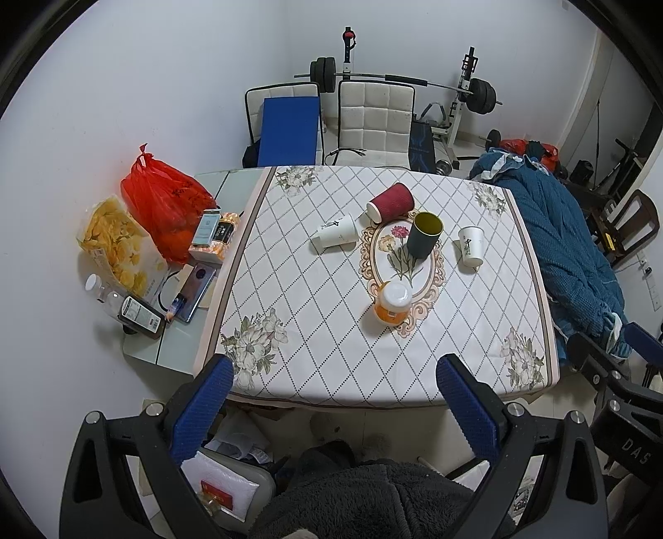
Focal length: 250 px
Input: depth check: the white lid at (392, 302) vs the white paper cup at (471, 246), which is farther
Output: the white paper cup
Input: Any idea how wide the dark green cup at (424, 234) is? Round it. Write numbers in words.
Output: seven centimetres
Input: Which one is closer to the lens, the tablecloth at (315, 353) or the dark red ribbed cup at (390, 202), in this image?
Output: the tablecloth
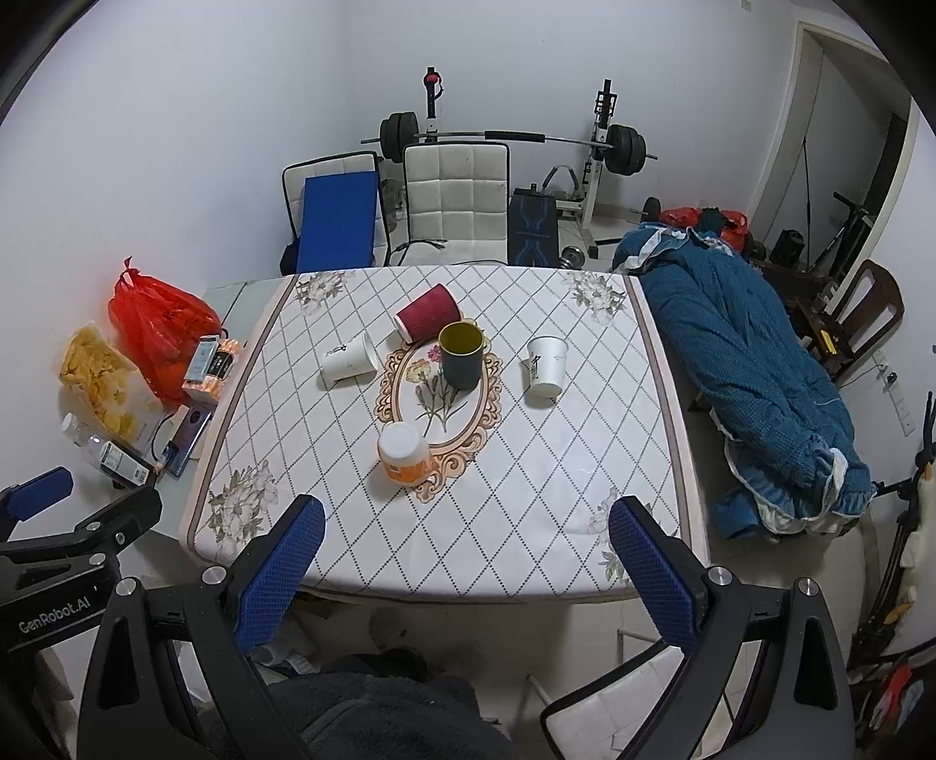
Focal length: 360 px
Input: depth check: the dark green cup at (461, 355) vs the dark red ribbed cup at (426, 311), which is farther
Output: the dark red ribbed cup
Input: Which one is closer to the lens, the white paper cup at (546, 366) or the white lid at (402, 453), in this image?
Output: the white lid
